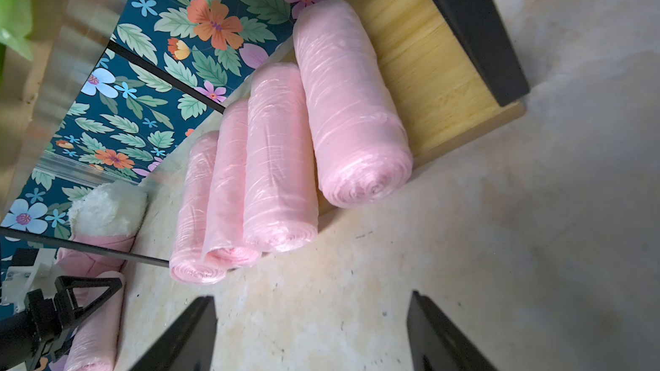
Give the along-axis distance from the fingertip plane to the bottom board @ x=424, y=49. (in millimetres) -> 130 millimetres
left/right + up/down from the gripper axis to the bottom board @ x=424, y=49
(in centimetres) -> 7.7 centimetres to the right and 6.1 centimetres up
